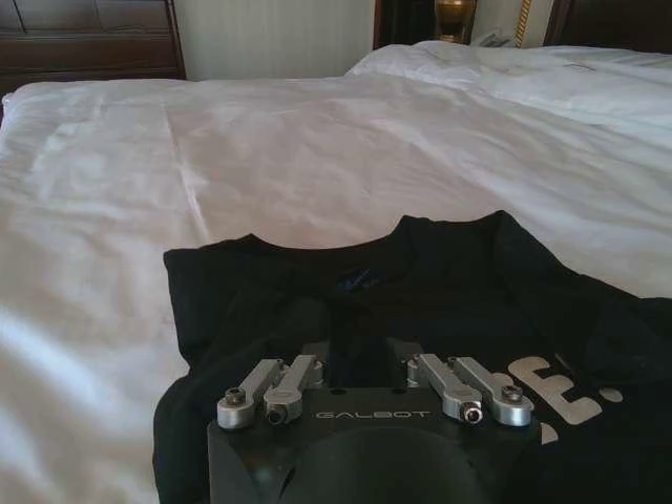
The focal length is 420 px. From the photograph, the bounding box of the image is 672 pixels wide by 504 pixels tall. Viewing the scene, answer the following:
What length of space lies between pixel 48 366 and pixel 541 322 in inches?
14.37

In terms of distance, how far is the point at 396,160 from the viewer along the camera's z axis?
25.48 inches

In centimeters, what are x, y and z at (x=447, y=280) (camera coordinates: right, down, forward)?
(9.9, 2.1, 37.8)

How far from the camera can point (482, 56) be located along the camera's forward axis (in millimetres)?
1356

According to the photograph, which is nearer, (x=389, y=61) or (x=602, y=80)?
(x=602, y=80)

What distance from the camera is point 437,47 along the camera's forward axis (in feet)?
4.882

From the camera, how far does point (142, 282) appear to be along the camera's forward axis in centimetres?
36.1

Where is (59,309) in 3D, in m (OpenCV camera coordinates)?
(-0.229, 0.042, 0.337)

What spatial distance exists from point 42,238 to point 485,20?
2.552 meters

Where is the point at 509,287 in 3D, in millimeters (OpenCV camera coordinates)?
(152, 26, 367)

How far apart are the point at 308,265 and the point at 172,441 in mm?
193

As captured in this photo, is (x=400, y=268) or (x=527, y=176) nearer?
(x=400, y=268)

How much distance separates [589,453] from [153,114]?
878 mm

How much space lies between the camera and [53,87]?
1060 millimetres

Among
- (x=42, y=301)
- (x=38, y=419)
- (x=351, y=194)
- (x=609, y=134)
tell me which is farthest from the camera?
(x=609, y=134)

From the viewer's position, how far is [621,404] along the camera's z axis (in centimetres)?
26.5

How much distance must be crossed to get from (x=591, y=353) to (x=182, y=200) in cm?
44.3

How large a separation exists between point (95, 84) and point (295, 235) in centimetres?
95.3

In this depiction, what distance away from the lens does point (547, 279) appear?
1.227 ft

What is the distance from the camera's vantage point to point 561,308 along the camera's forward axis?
336mm

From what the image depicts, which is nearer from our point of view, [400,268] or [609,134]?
[400,268]

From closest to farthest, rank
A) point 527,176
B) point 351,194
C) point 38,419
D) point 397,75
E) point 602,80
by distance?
point 38,419
point 351,194
point 527,176
point 602,80
point 397,75

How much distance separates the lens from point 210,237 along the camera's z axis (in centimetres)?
41.4
